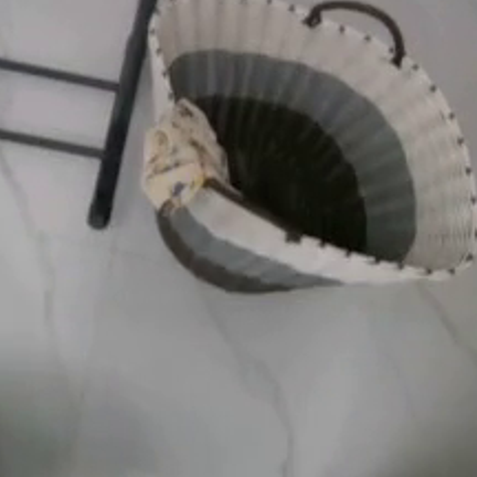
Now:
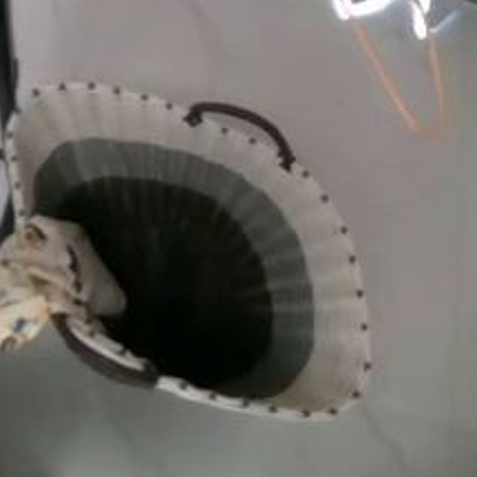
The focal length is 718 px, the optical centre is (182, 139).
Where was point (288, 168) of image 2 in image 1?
[398, 64]
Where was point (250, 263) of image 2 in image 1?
[340, 178]
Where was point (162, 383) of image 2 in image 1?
[304, 242]
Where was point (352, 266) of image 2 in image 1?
[459, 148]
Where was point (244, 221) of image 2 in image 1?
[338, 134]
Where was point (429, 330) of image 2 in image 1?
out of view
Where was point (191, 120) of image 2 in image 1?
[310, 21]
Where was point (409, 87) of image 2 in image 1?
[467, 29]
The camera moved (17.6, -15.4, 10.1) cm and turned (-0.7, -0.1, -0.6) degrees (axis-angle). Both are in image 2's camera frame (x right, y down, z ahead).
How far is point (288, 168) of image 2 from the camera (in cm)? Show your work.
Same point in image 1: (398, 64)
Lens distortion: small
Corrected for the turn = (398, 64) rotated by (0.7, 0.1, 0.6) degrees = (400, 57)
Shift in x = 400 - 288 = 112 px
Pixels from centre = 400 - 182 = 218 px
Depth = (focal length × move right - pixels from centre × move ahead) / shift = (718 × 17.6 - 218 × 10.1) / 112 = (12636.8 - 2201.8) / 112 = 10435 / 112 = 93.2 cm
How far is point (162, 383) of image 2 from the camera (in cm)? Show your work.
Same point in image 1: (304, 242)
Lens distortion: small
Corrected for the turn = (304, 242) rotated by (0.7, 0.1, 0.6) degrees = (304, 234)
Shift in y = 234 - 383 = -149 px
Pixels from centre = 234 - 139 = 95 px
Depth = (focal length × move down - pixels from centre × move ahead) / shift = (718 × (-15.4) - 95 × 10.1) / (-149) = (-11057.2 - 959.5) / (-149) = -12016.7 / (-149) = 80.6 cm
